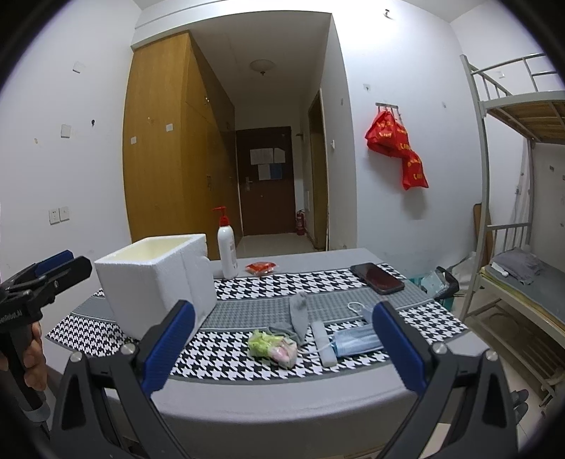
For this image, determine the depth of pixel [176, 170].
Around 4.9 ft

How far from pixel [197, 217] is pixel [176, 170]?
Around 1.6 ft

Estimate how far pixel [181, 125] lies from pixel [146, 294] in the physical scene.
Around 5.2 ft

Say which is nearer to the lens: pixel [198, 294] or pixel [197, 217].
Pixel [198, 294]

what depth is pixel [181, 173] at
Around 4.9 ft

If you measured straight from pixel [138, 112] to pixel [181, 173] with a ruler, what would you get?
Around 2.5 ft

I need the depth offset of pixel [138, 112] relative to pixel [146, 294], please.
Around 3.5 ft

